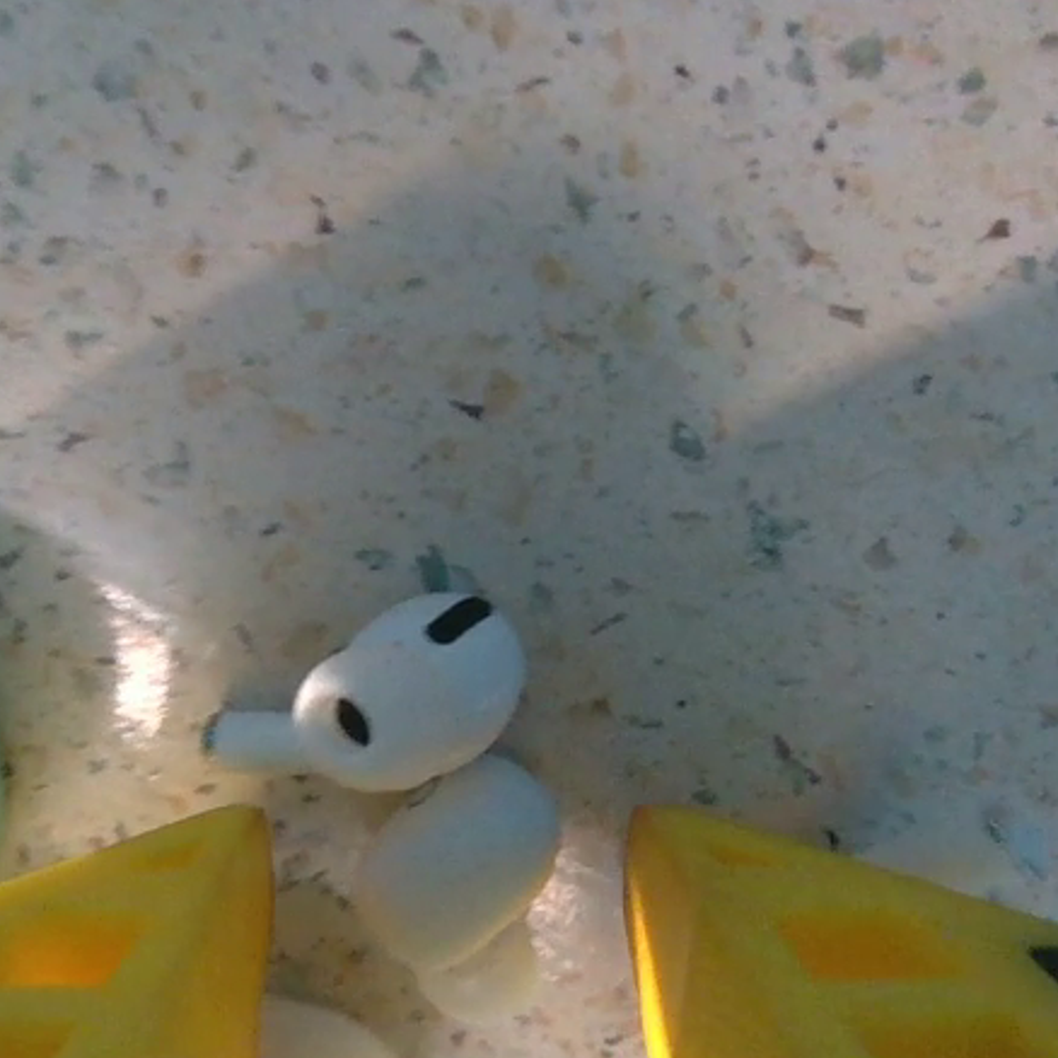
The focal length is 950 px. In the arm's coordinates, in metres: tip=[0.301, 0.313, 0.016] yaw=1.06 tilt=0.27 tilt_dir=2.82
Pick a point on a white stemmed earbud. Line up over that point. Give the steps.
White stemmed earbud: at (404, 694)
Spot straight below the gripper: (447, 856)
Gap right in the image ≈ -0.003 m
Gap up in the image ≈ 0.021 m
Image right, in the arm's axes = (cos(yaw), sin(yaw)) = (cos(1.06), sin(1.06)) = (0.489, 0.872)
Image up, in the arm's axes = (-sin(yaw), cos(yaw)) = (-0.872, 0.489)
Move = gap right * image right + gap up * image up = -0.003 * (0.489, 0.872) + 0.021 * (-0.872, 0.489) = (-0.020, 0.008) m
Goal = tip + move = (0.301, 0.313) + (-0.020, 0.008) = (0.281, 0.321) m
Distance to move = sqrt((-0.020)^2 + 0.008^2) = 0.022 m
Already lined up (within 0.02 m)? 0.022 >= 0.02, so no
